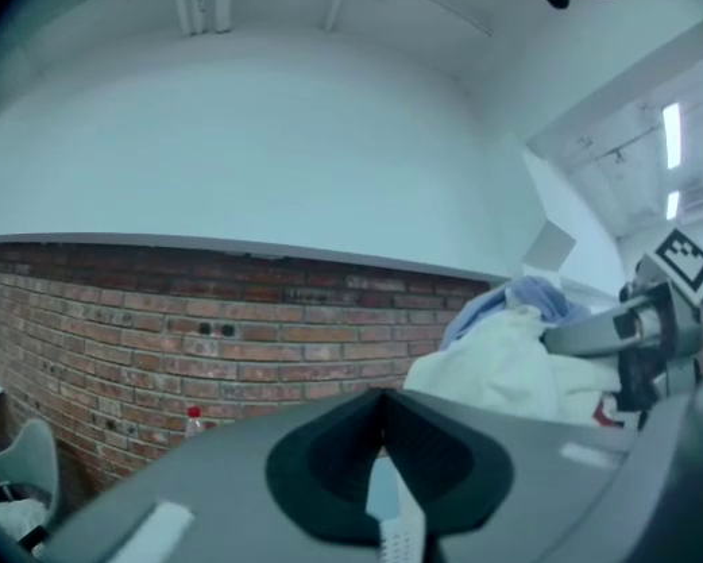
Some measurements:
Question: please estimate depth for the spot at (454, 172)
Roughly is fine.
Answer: 784 mm.

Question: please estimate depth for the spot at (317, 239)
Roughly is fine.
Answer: 547 mm.

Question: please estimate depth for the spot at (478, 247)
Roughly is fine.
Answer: 718 mm.

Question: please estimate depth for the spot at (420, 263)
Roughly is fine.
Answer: 637 mm.

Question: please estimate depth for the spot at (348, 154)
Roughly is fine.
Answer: 641 mm.

